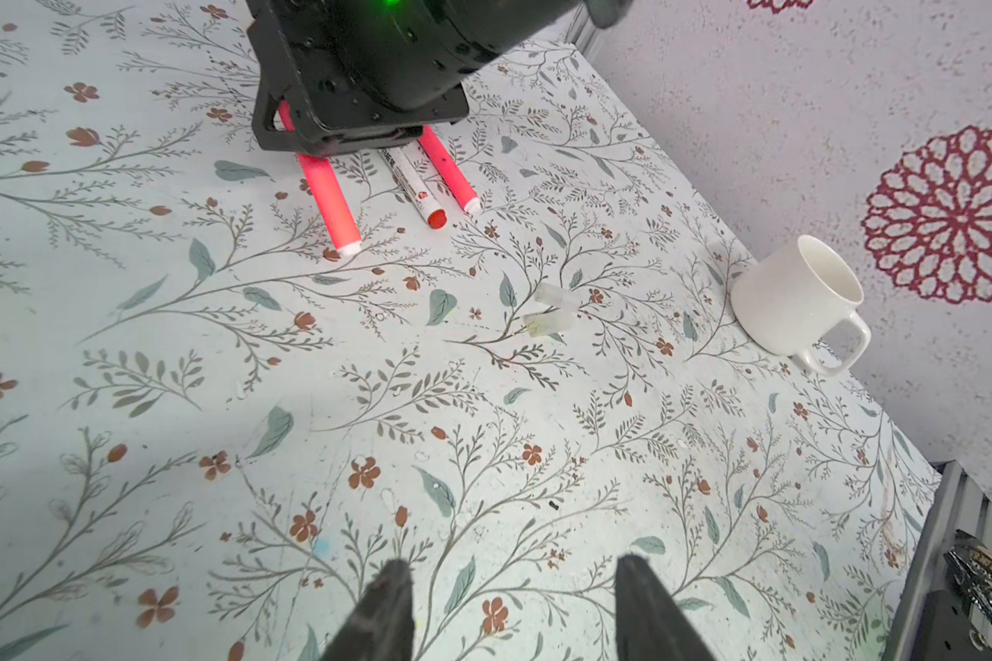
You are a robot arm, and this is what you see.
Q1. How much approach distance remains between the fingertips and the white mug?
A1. Approximately 34.3 centimeters

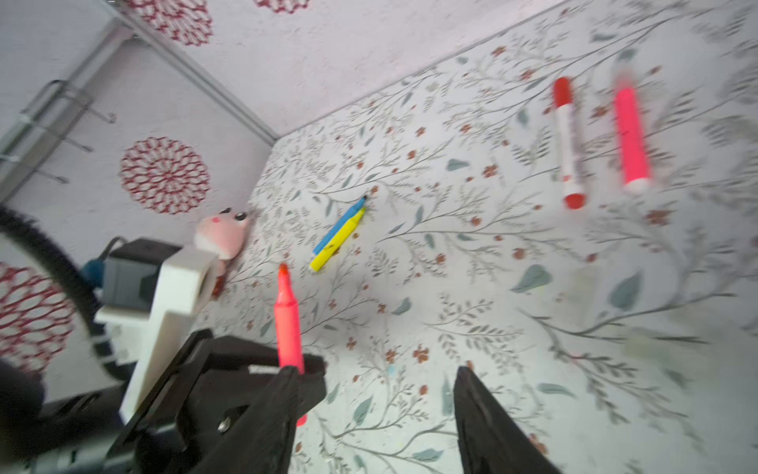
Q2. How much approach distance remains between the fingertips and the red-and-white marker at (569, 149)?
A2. Approximately 18.7 centimeters

